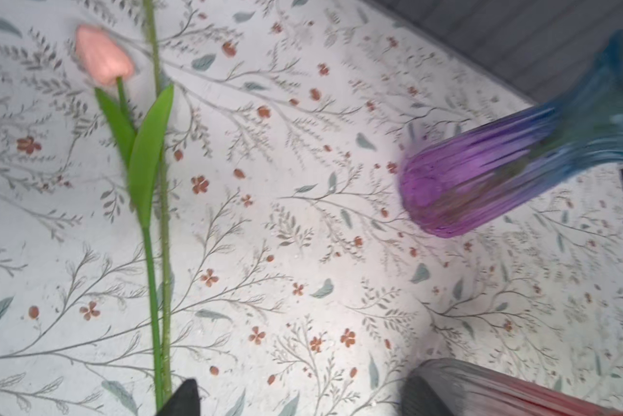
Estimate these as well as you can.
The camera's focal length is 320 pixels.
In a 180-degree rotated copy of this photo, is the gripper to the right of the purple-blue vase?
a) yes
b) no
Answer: a
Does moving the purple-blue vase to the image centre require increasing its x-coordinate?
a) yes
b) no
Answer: b
